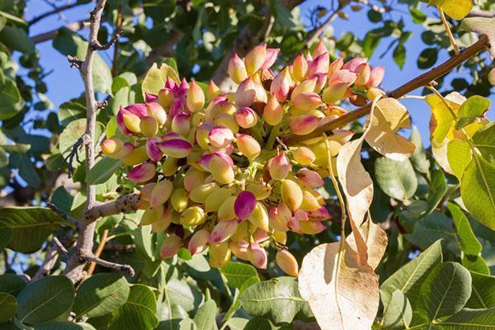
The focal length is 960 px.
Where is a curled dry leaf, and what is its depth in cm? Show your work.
Pixel: (339, 288)
Edge pixels: (313, 249), (366, 328)
Size in the image = √((366 - 313)² + (328 - 249)²) = 95 px
Actual size ≈ 6.0 cm
Distance from the camera = focal length × actual size / size in the image = 960 × 6.0 / 95 = 60.6 cm
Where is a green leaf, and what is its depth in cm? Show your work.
Pixel: (275, 299)
Edge pixels: (240, 297), (307, 303)
Size in the image = √((307 - 240)² + (303 - 297)²) = 67 px
Actual size ≈ 5.2 cm
Distance from the camera = focal length × actual size / size in the image = 960 × 5.2 / 67 = 74.5 cm
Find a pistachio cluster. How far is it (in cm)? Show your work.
Pixel: (240, 154)
Edge pixels: (141, 219), (381, 68)
Size in the image = √((381 - 141)² + (219 - 68)²) = 284 px
Actual size ≈ 19.3 cm
Distance from the camera = focal length × actual size / size in the image = 960 × 19.3 / 284 = 65.2 cm
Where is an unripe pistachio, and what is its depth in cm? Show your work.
Pixel: (281, 85)
Edge pixels: (278, 101), (286, 68)
Size in the image = √((286 - 278)² + (101 - 68)²) = 34 px
Actual size ≈ 2.3 cm
Distance from the camera = focal length × actual size / size in the image = 960 × 2.3 / 34 = 64.9 cm
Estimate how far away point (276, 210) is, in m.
0.65
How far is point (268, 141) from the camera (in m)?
0.66
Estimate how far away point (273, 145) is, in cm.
66.3
